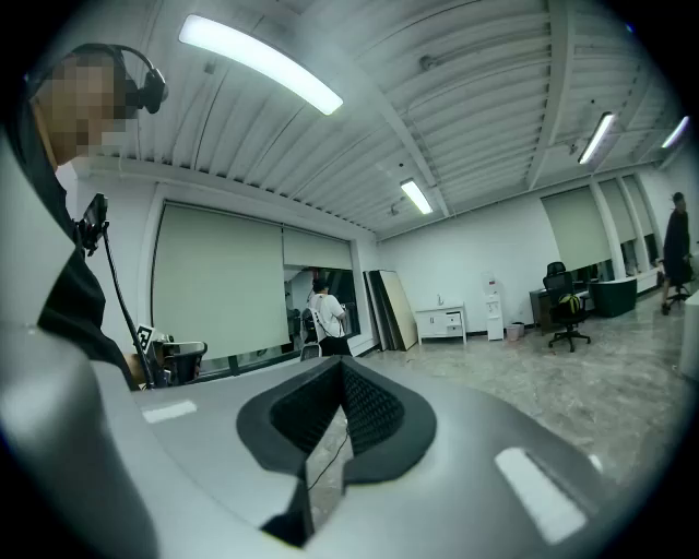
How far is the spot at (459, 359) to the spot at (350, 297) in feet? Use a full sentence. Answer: Between the spot at (459, 359) and the spot at (350, 297), the distance is 8.4 ft.
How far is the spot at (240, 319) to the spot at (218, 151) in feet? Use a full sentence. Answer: Between the spot at (240, 319) and the spot at (218, 151), the distance is 6.9 ft.
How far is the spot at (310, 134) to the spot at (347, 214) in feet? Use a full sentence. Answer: Between the spot at (310, 134) and the spot at (347, 214), the distance is 6.5 ft.
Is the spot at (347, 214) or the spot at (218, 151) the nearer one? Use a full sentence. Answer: In the comparison between the spot at (347, 214) and the spot at (218, 151), the closer to the camera is the spot at (218, 151).
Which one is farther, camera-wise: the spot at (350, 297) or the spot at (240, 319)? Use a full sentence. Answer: Of the spot at (350, 297) and the spot at (240, 319), the more remote from the camera is the spot at (350, 297).
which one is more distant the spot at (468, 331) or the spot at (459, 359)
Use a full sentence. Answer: Measured from the camera, the farther of the spot at (468, 331) and the spot at (459, 359) is the spot at (468, 331).
